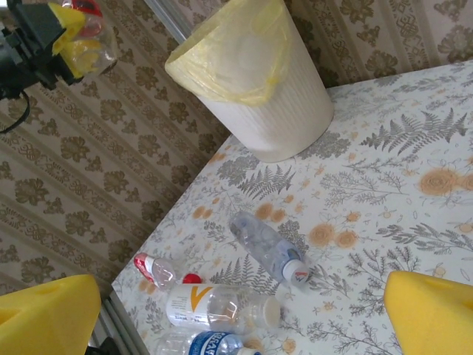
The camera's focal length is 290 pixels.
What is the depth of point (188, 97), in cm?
91.4
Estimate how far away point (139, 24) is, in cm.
81.0
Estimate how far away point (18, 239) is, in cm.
67.4
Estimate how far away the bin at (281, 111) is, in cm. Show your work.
True size ≈ 22.0 cm
Edges: (219, 120), (302, 40)
Size in the image = √((302 − 219)² + (120 − 40)²) = 115 px
Distance from the camera = focal length × true size / size in the image = 290 × 22.0 / 115 = 55.5 cm
